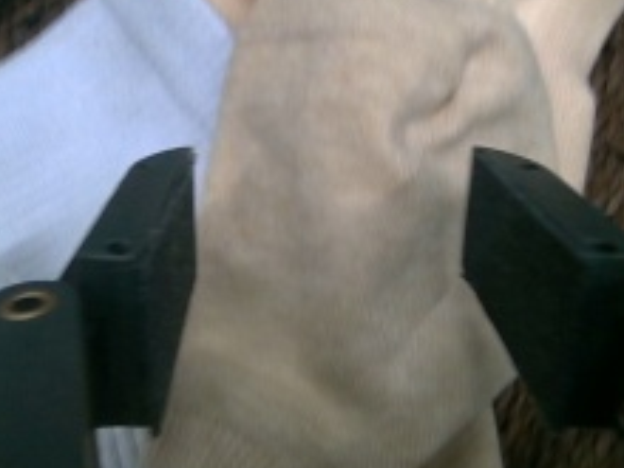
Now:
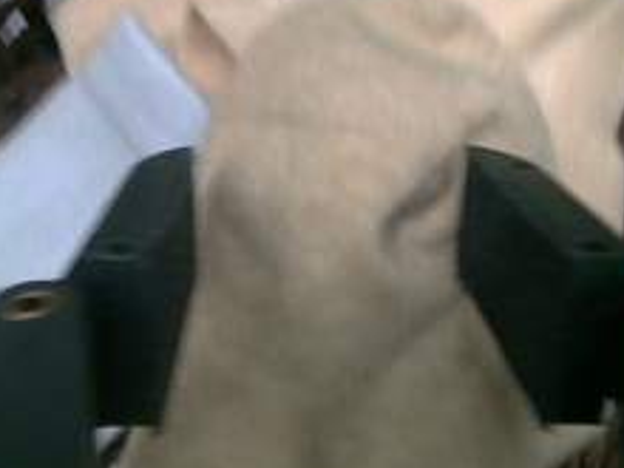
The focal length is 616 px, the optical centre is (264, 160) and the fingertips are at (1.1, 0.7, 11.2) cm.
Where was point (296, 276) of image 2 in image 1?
[312, 168]
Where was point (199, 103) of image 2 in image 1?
[215, 18]
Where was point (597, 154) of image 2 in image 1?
[569, 87]
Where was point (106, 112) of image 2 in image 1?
[123, 21]
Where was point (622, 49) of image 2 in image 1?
[598, 3]
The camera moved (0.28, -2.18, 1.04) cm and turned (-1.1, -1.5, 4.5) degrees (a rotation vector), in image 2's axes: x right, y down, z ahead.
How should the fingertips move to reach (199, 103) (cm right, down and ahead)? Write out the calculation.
Same point in image 1: (215, 18)
Lens distortion: small
Corrected for the turn = (215, 18) rotated by (1.1, 1.5, -4.5) degrees = (220, 9)
Parallax in y = 9 - 103 = -94 px
Pixels from centre = 9 - 160 = -151 px
Depth = (focal length * move down - pixels from centre * move ahead) / parallax = (616 * (-2.18) - (-151) * 1.04) / (-94) = (-1342.88 - (-157.04)) / (-94) = -1185.84 / (-94) = 12.6 cm
Right of the camera = (x - centre x) * depth / focal length = (199 - 264) * 12.6 / 616 = -1.3 cm
Down from the camera = (y - centre y) * depth / focal length = (103 - 160) * 12.6 / 616 = -1.2 cm
Offset = (right, down, depth) - fingertips = (-1.3, -1.2, 12.6) - (1.1, 0.7, 11.2) = (-2.4, -1.9, 1.4) cm
Is that point where the fingertips would close? no
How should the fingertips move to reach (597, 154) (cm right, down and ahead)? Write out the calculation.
Same point in image 1: (569, 87)
Lens distortion: small
Corrected for the turn = (569, 87) rotated by (1.1, 1.5, -4.5) degrees = (583, 49)
Parallax in y = 49 - 154 = -105 px
Pixels from centre = 49 - 160 = -111 px
Depth = (focal length * move down - pixels from centre * move ahead) / parallax = (616 * (-2.18) - (-111) * 1.04) / (-105) = (-1342.88 - (-115.44)) / (-105) = -1227.44 / (-105) = 11.7 cm
Right of the camera = (x - centre x) * depth / focal length = (597 - 264) * 11.7 / 616 = 6.3 cm
Down from the camera = (y - centre y) * depth / focal length = (154 - 160) * 11.7 / 616 = -0.1 cm
Offset = (right, down, depth) - fingertips = (6.3, -0.1, 11.7) - (1.1, 0.7, 11.2) = (5.2, -0.8, 0.5) cm
Is that point where the fingertips would close? no
